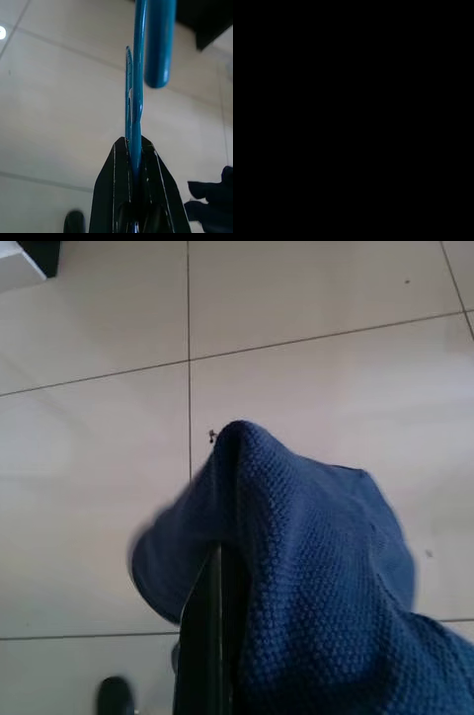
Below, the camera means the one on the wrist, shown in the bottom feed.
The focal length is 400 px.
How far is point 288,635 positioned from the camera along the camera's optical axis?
6.6 cm

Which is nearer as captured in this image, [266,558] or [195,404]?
[266,558]

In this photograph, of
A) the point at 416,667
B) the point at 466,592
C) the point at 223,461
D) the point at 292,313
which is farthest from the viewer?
the point at 292,313

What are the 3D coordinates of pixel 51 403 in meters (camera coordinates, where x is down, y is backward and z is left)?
(-0.180, -0.952, 0.449)

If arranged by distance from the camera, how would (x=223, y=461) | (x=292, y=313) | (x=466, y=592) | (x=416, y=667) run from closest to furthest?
(x=416, y=667) < (x=223, y=461) < (x=466, y=592) < (x=292, y=313)

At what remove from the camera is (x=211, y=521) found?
0.097m

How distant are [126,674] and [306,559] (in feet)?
2.419

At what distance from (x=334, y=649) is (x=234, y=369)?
2.768ft

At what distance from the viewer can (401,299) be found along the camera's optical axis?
2.782 feet

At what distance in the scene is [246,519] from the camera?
0.270 ft

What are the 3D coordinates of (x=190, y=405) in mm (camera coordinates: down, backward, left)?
(-159, -874, 102)

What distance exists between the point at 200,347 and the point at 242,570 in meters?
0.898

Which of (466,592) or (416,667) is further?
(466,592)

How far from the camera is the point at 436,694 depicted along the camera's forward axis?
0.213 feet

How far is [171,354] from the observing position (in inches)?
37.02

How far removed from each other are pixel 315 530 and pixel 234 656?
2.8 cm

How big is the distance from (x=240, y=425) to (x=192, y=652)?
51mm

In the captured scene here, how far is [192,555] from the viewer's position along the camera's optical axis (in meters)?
0.117

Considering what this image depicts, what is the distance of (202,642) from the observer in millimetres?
69

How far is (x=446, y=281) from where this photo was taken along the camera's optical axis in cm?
85.4

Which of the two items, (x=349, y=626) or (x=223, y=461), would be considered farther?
(x=223, y=461)

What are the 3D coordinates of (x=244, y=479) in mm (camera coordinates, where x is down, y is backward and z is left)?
(0, -86, -2)

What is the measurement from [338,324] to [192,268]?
1.312ft
